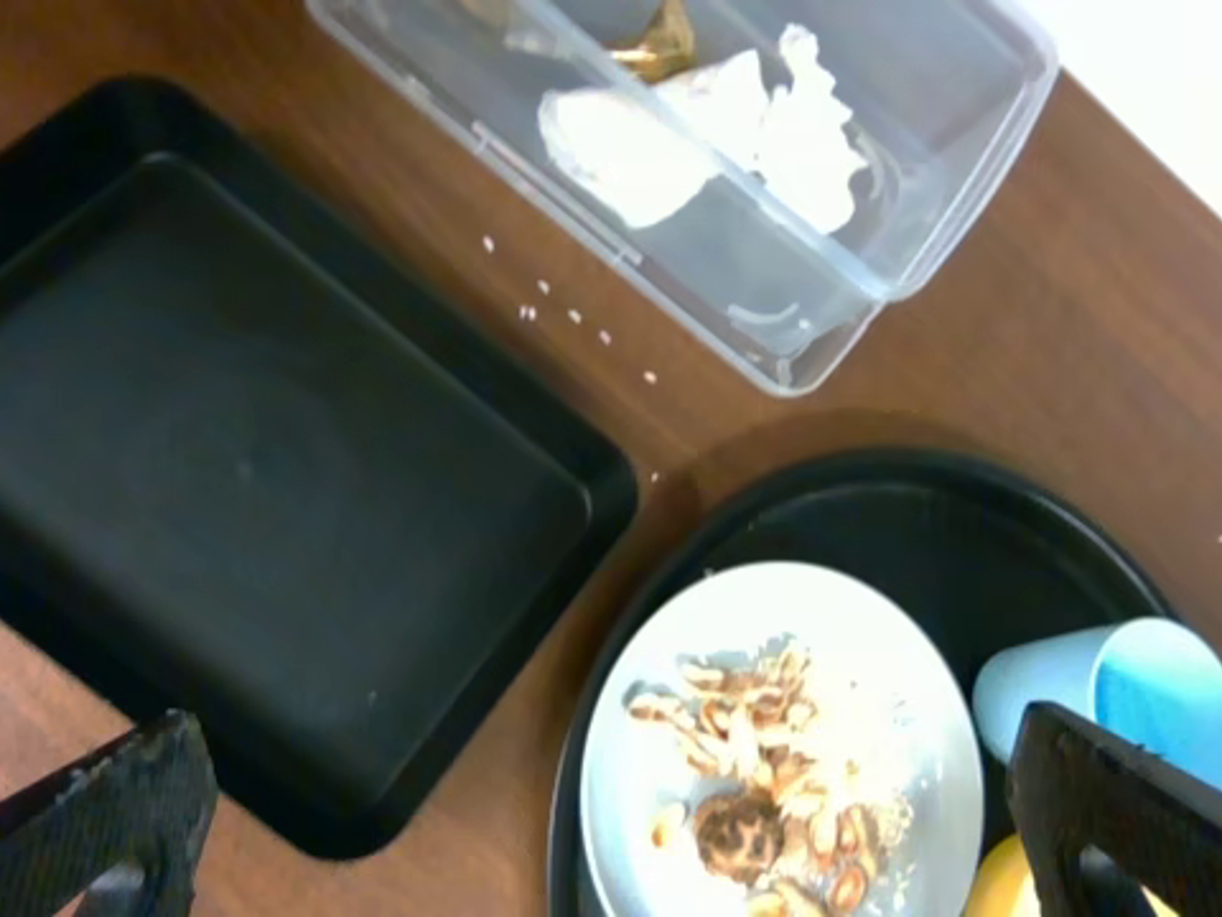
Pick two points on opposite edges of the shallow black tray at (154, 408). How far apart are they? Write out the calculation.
Actual size ≈ 19.5 cm
Edge pixels: (40, 643), (352, 231)
Apparent size = √((352 − 40)² + (643 − 231)²) = 517 px
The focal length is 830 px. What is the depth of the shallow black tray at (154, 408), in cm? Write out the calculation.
Depth = focal length × actual size / apparent size = 830 × 19.5 / 517 = 31.3 cm
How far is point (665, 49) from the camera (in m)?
0.434
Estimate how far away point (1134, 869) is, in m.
0.075
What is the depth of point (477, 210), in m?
0.394
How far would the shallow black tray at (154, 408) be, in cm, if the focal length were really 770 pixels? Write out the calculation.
Depth = focal length × actual size / apparent size = 770 × 19.5 / 517 = 29.0 cm
